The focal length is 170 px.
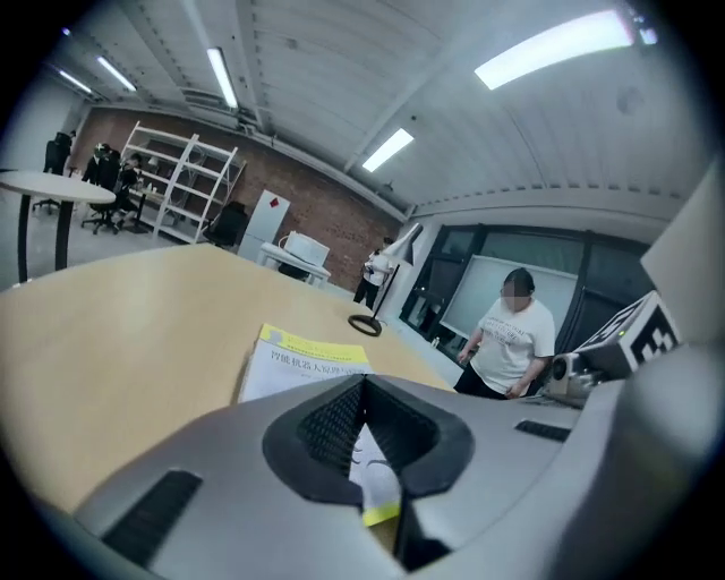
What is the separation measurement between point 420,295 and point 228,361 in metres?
3.306

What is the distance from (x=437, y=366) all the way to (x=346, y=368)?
241.0cm

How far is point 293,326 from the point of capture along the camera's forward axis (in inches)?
16.54

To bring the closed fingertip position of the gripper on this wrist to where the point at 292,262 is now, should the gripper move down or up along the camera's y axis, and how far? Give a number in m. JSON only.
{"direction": "up", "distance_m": 0.355}

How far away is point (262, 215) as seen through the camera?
2615 mm

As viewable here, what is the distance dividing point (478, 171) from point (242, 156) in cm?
428.1

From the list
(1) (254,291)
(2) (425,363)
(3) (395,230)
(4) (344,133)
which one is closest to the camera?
(1) (254,291)

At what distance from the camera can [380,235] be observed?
4023 mm

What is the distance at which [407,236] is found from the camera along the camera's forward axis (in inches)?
26.87

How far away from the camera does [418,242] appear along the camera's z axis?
131.35 inches

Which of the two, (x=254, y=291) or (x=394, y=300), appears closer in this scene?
(x=254, y=291)

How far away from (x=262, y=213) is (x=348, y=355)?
126.45 inches

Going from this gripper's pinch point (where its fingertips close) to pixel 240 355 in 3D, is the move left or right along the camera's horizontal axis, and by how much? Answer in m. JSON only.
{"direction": "left", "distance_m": 0.203}

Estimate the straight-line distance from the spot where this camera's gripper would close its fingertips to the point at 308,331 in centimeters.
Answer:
36.1

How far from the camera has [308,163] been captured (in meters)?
2.914

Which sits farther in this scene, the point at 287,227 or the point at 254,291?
the point at 287,227

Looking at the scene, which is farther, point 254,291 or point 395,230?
point 395,230

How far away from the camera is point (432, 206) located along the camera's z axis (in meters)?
3.147

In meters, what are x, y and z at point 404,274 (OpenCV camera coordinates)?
(0.887, -0.318, 3.351)

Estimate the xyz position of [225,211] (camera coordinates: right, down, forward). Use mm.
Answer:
(-2503, -1481, 2541)

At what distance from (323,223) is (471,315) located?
3.306 metres

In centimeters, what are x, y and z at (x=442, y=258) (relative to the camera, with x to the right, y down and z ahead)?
(155.2, -60.4, 304.5)

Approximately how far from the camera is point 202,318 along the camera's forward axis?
25.3 cm

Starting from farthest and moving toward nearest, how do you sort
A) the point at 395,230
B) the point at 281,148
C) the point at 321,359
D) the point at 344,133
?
the point at 395,230
the point at 281,148
the point at 344,133
the point at 321,359

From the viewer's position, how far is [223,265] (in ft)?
1.806

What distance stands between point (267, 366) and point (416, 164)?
10.285 ft

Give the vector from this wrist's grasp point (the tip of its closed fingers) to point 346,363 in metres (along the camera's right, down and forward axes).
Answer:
(-0.032, 0.065, 0.158)
